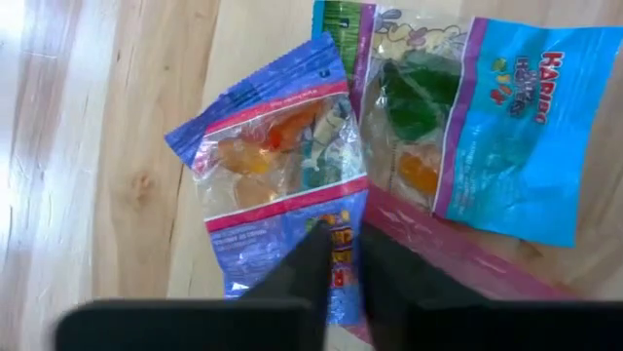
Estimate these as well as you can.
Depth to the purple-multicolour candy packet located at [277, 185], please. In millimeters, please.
Around 114 millimeters.
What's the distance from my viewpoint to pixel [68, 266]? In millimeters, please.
Around 147 millimeters.
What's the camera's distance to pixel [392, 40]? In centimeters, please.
Around 10.9 centimeters.
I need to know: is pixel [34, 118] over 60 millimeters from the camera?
Yes.
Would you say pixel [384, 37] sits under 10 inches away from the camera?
Yes.
